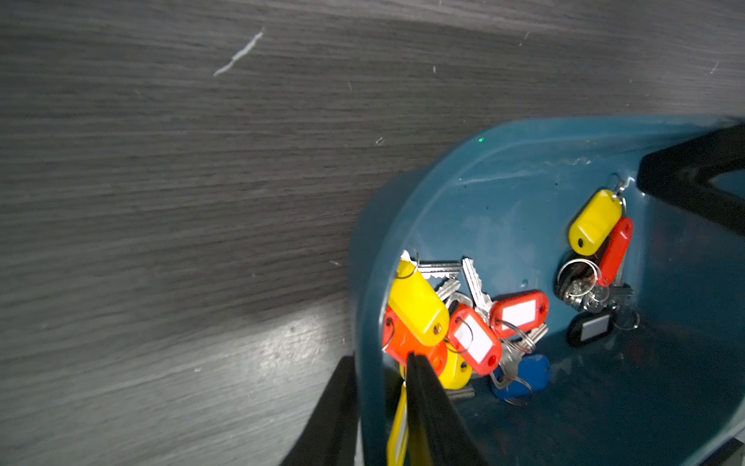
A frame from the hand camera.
Question: Measure the gap from the fingertips to the red-tagged key seen at (472, 337). (Unit: millimeters) Format: JSON
Answer: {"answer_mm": 59}

Question: Along the line the hand is pointing, how far ahead of the fingertips does the yellow tag seen at (591, 228) lie? (Unit: millimeters) Format: JSON
Answer: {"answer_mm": 75}

Question: How far laterally do the gripper fingers have to travel to be aligned with the yellow tag seen at (591, 228)? (Unit: millimeters) Format: JSON Use signs: + is right.
Answer: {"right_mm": 128}

